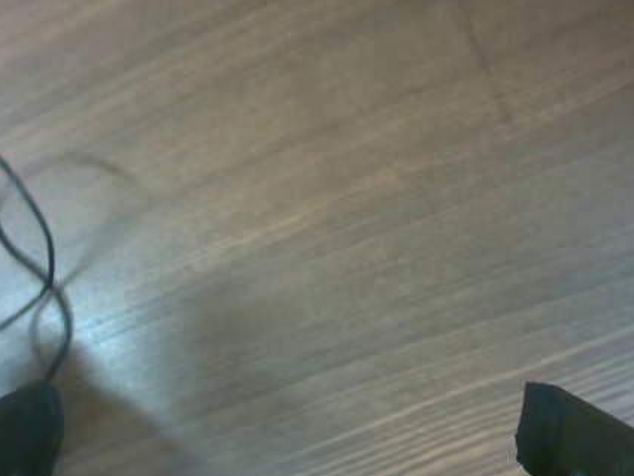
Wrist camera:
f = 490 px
200mm: is the point at column 220, row 427 farther than that from the camera?
(A) Yes
(B) No
A
Can you tell how far the point at column 246, row 275 is from the camera?
(A) 141mm
(B) 296mm
B
If I'm looking through this camera, how far away is the point at column 446, row 254?
(A) 160mm
(B) 281mm
(C) 92mm
B
